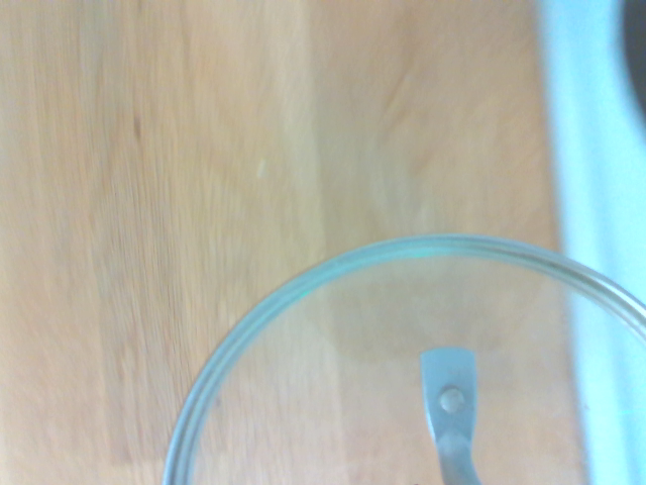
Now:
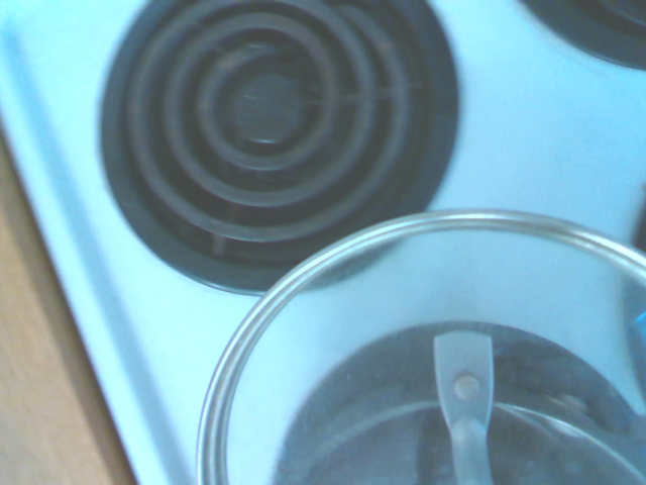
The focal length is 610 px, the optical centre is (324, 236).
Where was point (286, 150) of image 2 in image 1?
out of view
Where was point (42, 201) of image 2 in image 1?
[547, 45]
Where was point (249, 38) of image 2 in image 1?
out of view
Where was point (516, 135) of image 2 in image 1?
out of view
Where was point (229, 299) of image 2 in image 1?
out of view
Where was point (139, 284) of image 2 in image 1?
[632, 171]
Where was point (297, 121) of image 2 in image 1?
out of view
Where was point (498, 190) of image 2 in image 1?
out of view
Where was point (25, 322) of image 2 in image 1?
[505, 169]
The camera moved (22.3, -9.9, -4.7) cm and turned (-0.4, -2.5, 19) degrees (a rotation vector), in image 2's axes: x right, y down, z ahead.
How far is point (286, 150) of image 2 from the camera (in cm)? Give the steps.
Match in image 1: out of view, so can't triangulate
Depth by eye ≈ 30.3 cm
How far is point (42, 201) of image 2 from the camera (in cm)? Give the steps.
Match in image 1: (547, 45)
Lens distortion: small
With the camera's turn undone = (547, 45) rotated by (0.4, 2.5, -19) degrees = (501, -30)
Disparity in x = 501 - 42 = 459 px
Pixels from centre = 501 - 324 = 177 px
Depth = (focal length * move right - pixels from centre * move ahead) / disparity = (610 * 22.3 - 177 * (-4.7)) / 459 = (13603 - (-831.9)) / 459 = 14434.9 / 459 = 31.4 cm
